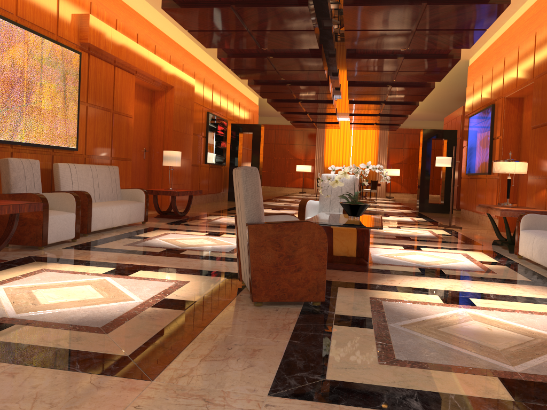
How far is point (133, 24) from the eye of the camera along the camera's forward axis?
28.5 feet

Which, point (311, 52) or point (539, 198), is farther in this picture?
point (311, 52)

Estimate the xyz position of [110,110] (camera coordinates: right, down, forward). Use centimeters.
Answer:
(-277, -129, 803)

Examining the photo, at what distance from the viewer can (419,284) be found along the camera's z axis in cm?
419

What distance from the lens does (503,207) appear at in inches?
264

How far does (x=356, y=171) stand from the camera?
5174 millimetres

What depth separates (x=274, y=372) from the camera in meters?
2.18

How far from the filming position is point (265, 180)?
26.7 m

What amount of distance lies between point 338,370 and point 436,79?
32.5 feet

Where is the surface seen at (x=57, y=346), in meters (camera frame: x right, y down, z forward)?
(-1.08, 0.81, 2.37)

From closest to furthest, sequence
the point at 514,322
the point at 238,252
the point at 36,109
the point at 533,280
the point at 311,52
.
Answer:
1. the point at 514,322
2. the point at 238,252
3. the point at 533,280
4. the point at 36,109
5. the point at 311,52

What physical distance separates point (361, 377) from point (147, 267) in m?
2.72

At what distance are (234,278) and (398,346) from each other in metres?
1.80

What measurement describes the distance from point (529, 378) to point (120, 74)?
7.73 meters

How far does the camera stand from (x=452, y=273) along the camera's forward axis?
15.7 feet

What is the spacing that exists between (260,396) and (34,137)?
531cm

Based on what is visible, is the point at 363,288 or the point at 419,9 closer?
the point at 363,288

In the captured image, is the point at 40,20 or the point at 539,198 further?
the point at 539,198

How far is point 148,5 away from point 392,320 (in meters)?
8.30

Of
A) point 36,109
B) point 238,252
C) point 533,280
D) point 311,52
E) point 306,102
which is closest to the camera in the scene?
point 238,252

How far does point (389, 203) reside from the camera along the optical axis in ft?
62.3

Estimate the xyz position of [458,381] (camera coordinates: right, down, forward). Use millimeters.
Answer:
(851, 901, 2183)

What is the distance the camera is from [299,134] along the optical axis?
2640 centimetres
